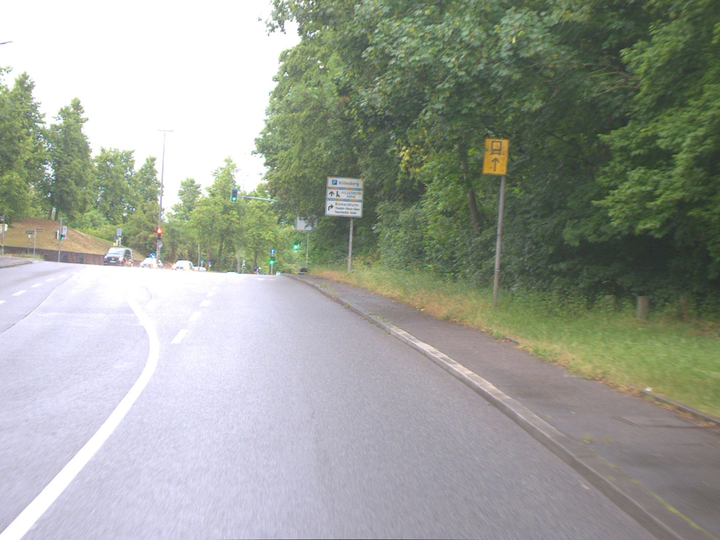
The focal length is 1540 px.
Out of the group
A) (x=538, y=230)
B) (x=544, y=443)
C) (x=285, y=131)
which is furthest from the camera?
(x=285, y=131)

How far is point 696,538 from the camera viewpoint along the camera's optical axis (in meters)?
7.61

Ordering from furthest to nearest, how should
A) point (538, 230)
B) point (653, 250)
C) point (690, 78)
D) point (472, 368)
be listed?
point (538, 230), point (653, 250), point (690, 78), point (472, 368)

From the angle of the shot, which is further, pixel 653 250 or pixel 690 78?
pixel 653 250

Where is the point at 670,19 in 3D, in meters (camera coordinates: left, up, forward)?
(-5.36, 4.29, 26.63)

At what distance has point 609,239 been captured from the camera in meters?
26.3

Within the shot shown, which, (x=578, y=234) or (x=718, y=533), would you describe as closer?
(x=718, y=533)

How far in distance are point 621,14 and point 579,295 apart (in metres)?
5.22

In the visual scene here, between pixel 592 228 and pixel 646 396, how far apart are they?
12.0 meters

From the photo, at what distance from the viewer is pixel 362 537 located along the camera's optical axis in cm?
797

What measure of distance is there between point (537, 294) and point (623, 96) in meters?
4.23

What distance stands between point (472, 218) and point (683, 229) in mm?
11734

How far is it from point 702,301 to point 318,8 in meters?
9.59

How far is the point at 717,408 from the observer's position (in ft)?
43.6

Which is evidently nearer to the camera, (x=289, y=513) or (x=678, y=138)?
(x=289, y=513)

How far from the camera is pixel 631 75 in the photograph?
26433 mm

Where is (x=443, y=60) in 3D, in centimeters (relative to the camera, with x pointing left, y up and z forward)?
(-138, 343, 2544)

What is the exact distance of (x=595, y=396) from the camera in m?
14.5

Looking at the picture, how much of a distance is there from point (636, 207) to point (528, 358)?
5.56 metres

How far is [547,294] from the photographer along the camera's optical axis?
28.4m

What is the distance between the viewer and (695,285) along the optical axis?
26222mm

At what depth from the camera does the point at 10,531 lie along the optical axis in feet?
26.0

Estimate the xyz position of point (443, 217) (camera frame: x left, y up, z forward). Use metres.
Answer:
(-2.17, 1.37, 40.01)
